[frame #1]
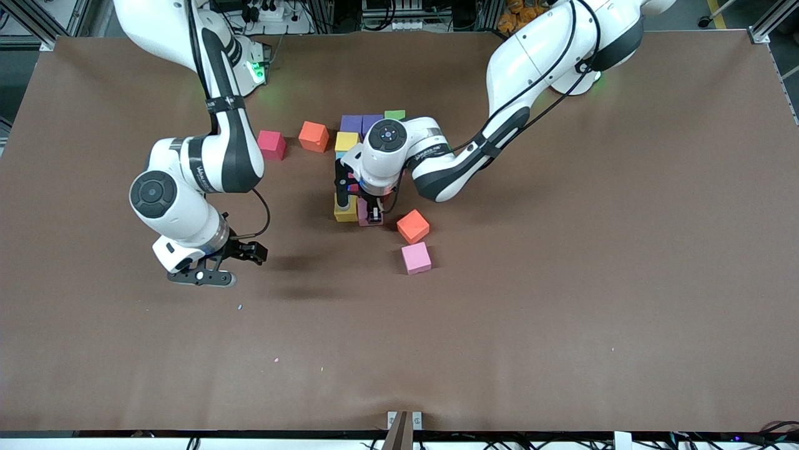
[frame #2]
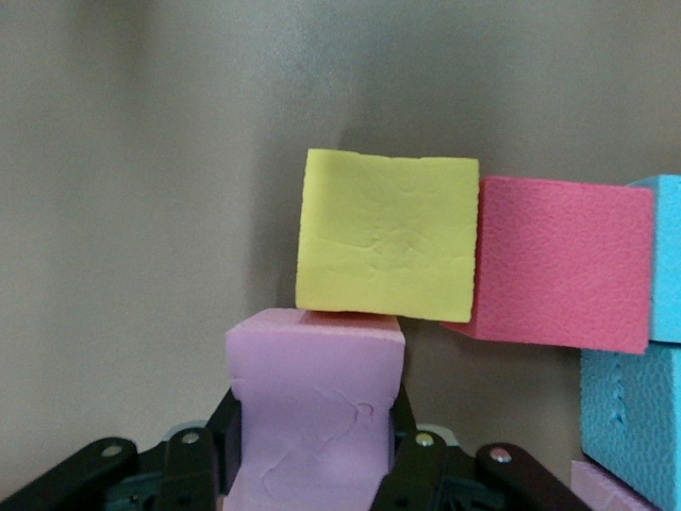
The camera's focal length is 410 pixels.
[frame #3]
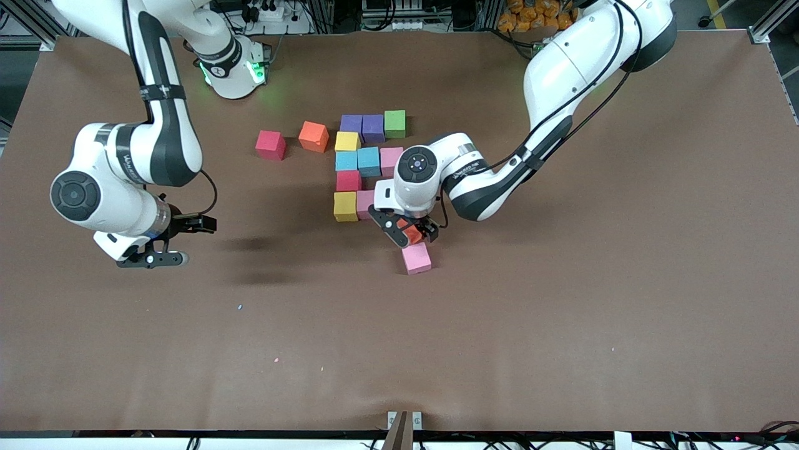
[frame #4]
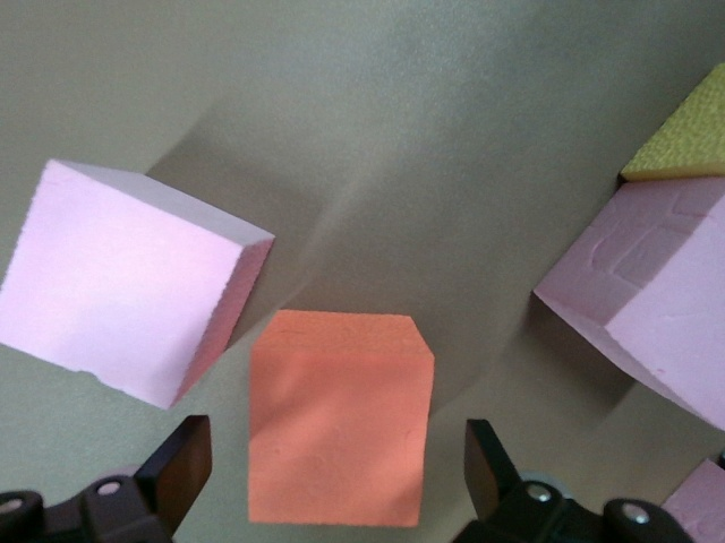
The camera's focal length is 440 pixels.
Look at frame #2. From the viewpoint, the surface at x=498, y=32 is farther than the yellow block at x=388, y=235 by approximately 2.4 in.
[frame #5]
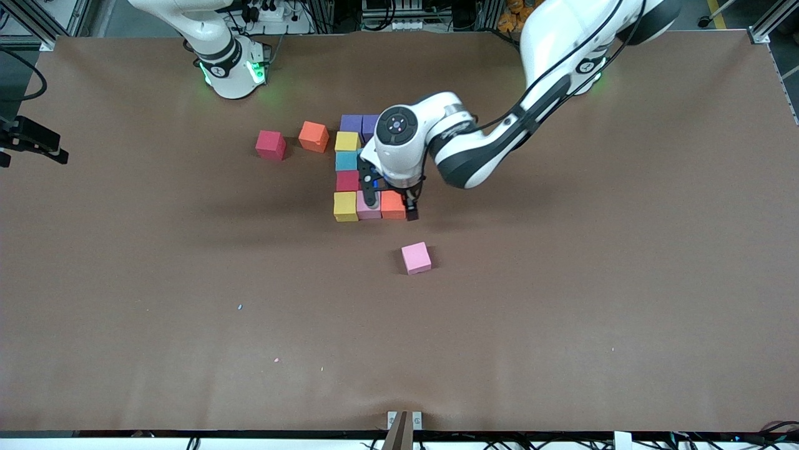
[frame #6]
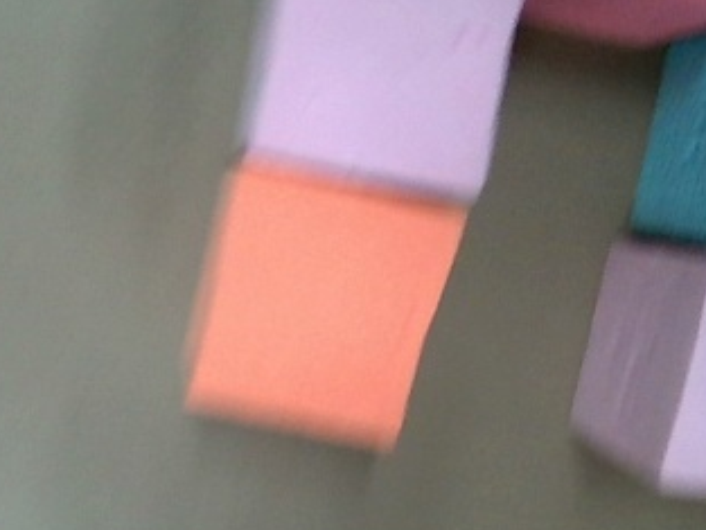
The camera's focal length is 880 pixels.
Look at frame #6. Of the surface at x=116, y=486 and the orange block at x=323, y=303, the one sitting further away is the surface at x=116, y=486.
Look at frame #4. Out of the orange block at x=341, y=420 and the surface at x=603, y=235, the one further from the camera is the surface at x=603, y=235.
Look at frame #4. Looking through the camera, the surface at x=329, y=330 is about 6.5 in away.
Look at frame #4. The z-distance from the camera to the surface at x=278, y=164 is 7.4 in.
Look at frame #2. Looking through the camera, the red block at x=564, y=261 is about 5.7 in away.
